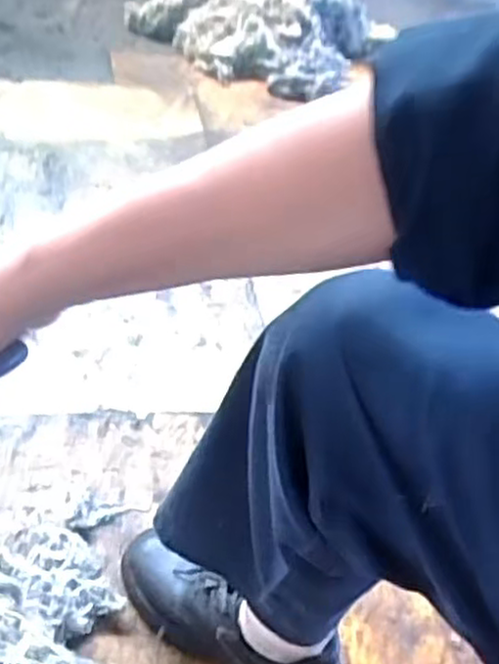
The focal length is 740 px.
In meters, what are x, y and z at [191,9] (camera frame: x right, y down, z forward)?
(-0.151, -0.824, 1.909)

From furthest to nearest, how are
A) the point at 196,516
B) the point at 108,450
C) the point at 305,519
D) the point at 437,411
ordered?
the point at 108,450 > the point at 196,516 > the point at 305,519 > the point at 437,411

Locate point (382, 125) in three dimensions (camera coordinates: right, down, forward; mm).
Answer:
(54, -84, 311)

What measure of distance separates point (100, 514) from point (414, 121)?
0.66m

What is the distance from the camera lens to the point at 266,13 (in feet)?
5.89

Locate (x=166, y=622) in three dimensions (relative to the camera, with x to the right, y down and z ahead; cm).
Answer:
(-8.5, 29.8, 74.4)

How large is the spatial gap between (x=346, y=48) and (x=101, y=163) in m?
0.68

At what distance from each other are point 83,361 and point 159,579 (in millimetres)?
367

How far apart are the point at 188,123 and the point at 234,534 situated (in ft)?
3.77

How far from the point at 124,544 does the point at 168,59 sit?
4.355 feet

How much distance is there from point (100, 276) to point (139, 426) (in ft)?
1.92

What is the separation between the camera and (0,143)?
142.3 centimetres

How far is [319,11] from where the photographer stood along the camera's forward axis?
5.826 ft

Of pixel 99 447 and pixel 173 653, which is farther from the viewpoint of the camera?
pixel 99 447

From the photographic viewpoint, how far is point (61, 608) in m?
0.71

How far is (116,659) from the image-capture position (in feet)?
2.40

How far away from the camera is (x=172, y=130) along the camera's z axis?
1545 millimetres

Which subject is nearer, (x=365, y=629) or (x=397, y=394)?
(x=397, y=394)

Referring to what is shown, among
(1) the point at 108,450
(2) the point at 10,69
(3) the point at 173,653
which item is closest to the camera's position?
(3) the point at 173,653

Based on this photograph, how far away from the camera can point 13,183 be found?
1337 mm

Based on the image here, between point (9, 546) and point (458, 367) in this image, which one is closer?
point (458, 367)

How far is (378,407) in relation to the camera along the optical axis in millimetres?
409

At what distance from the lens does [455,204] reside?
312 millimetres
